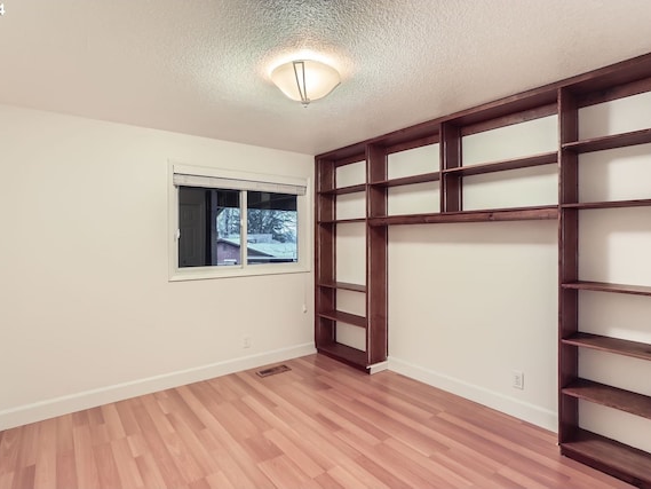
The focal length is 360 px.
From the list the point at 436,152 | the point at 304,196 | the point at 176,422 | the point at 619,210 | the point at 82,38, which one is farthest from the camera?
the point at 304,196

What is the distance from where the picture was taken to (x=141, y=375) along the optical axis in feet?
10.4

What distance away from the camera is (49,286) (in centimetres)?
276

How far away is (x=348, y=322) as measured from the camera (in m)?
3.86

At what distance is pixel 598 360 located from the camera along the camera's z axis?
92.4 inches

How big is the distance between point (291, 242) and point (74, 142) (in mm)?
2304

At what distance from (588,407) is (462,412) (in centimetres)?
83

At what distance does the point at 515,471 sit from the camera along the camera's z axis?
6.95ft

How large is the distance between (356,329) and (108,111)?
3.20 m

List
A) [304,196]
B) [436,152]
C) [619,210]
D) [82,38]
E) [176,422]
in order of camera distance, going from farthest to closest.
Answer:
[304,196] > [436,152] > [176,422] > [619,210] > [82,38]

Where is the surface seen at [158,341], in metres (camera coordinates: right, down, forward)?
(-1.53, 0.89, 3.27)

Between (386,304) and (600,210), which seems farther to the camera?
(386,304)

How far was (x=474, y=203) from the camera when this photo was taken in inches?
119

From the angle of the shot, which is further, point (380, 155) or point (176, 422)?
point (380, 155)

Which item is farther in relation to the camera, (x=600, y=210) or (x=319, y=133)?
(x=319, y=133)

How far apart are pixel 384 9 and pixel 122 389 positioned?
337 cm

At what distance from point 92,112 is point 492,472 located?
372 cm

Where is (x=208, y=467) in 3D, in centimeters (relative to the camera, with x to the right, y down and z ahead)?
(-71, 135, 216)

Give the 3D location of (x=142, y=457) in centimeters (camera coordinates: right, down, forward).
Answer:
(-115, 134, 224)

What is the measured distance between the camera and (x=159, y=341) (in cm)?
327

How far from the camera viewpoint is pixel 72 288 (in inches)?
112

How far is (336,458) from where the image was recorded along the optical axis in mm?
2249

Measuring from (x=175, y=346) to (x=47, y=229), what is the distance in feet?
4.73
